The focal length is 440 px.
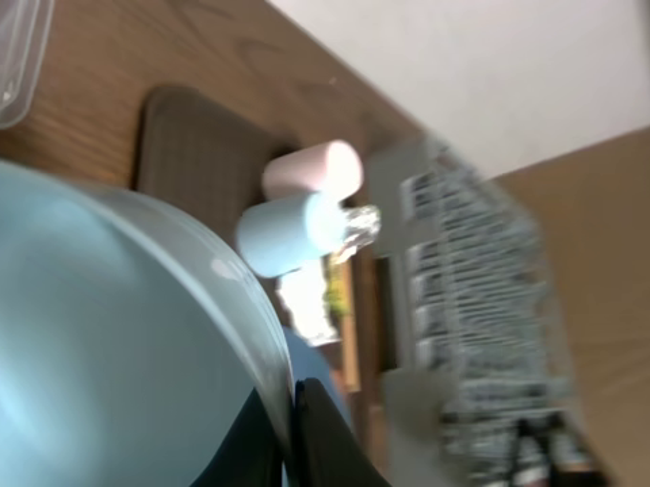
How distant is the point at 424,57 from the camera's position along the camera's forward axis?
688 mm

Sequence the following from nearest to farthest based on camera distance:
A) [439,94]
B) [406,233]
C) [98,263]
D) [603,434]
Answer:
[98,263], [406,233], [439,94], [603,434]

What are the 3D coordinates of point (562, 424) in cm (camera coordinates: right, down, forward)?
(25.1, 19.2, 48.4)

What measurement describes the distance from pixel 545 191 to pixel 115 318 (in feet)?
3.508

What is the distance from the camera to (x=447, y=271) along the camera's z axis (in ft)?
1.780

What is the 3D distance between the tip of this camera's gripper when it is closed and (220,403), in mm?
31

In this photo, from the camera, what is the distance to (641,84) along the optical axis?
80.2 cm

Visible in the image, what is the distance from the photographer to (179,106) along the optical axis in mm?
401

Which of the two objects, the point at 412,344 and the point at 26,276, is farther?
the point at 412,344

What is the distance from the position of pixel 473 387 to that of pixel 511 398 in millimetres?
135

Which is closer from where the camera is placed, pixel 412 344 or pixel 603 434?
pixel 412 344

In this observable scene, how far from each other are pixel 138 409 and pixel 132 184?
26.3 cm

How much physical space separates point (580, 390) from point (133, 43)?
3.172 ft

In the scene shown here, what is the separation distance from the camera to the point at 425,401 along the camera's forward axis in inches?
20.25

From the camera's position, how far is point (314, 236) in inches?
15.06

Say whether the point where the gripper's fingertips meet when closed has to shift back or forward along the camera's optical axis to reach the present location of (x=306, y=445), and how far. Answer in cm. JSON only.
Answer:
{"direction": "back", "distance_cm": 3.1}

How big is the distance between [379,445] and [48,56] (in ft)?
1.685

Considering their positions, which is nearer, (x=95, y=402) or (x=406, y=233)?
(x=95, y=402)

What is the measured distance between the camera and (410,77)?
28.69 inches

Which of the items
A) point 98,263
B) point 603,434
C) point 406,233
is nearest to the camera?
point 98,263

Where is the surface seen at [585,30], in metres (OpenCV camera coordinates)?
(0.377, -0.311, 0.667)

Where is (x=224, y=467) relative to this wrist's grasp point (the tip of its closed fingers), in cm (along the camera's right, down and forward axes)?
(-0.4, -0.4, -3.8)

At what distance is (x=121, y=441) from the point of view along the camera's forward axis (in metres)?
0.123

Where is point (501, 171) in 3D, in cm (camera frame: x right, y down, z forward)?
(41.3, -17.1, 106.9)

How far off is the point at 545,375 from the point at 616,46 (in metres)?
0.586

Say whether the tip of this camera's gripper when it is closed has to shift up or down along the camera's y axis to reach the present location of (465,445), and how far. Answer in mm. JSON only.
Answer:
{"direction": "down", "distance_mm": 183}

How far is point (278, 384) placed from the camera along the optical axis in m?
0.078
